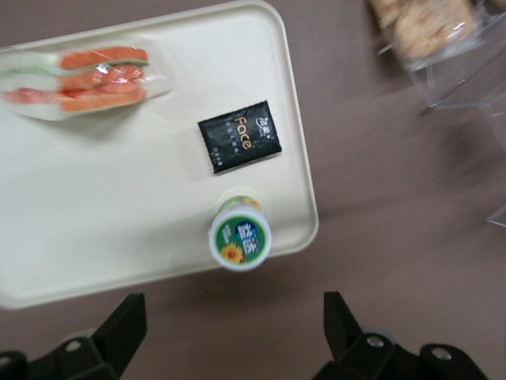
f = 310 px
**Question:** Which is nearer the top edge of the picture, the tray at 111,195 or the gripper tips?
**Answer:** The tray at 111,195 is closer to the top edge than the gripper tips.

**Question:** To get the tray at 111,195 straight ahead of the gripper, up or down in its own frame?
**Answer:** Shift up.

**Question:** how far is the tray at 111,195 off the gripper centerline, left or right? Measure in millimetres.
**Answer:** Approximately 150mm left.

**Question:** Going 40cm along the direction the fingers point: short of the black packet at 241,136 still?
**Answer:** no

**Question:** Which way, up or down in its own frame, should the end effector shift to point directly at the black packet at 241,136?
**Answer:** Shift up.

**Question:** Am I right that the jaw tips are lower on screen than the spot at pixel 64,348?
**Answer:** No.

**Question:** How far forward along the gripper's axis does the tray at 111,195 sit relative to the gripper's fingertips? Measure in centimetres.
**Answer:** That'd be 18.2cm.

